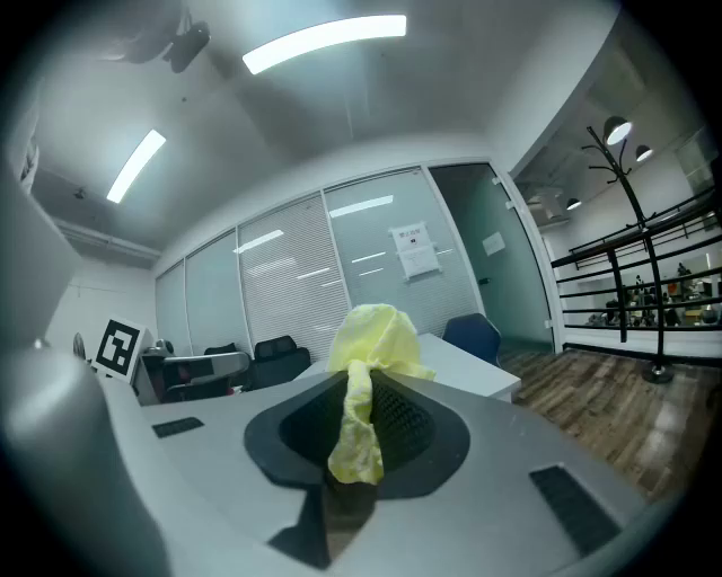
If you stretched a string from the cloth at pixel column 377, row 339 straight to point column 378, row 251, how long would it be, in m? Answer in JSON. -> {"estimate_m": 1.43}
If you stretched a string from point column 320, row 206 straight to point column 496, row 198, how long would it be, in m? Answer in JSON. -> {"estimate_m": 2.07}
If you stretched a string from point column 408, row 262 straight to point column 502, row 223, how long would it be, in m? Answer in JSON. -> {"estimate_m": 1.41}
